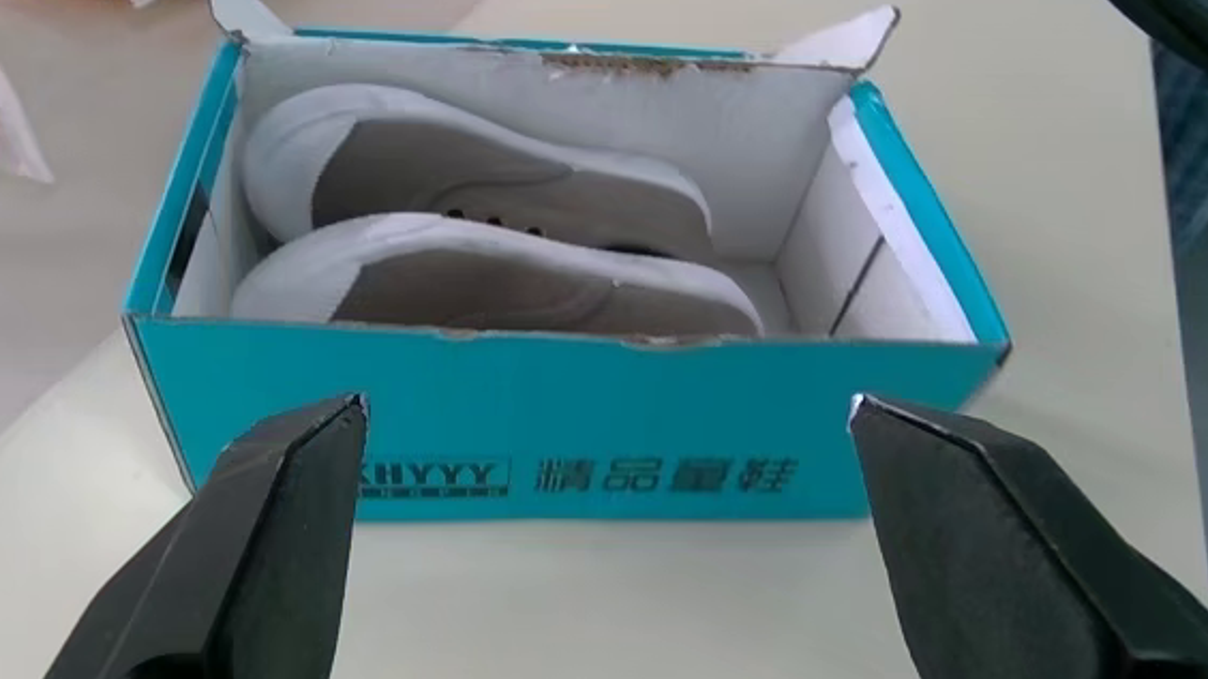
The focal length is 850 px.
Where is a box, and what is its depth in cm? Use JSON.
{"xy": [491, 425], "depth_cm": 20.5}
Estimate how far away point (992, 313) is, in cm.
20.1
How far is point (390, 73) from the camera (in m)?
0.255
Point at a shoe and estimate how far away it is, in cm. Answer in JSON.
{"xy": [393, 268], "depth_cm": 20.8}
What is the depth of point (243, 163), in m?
0.241
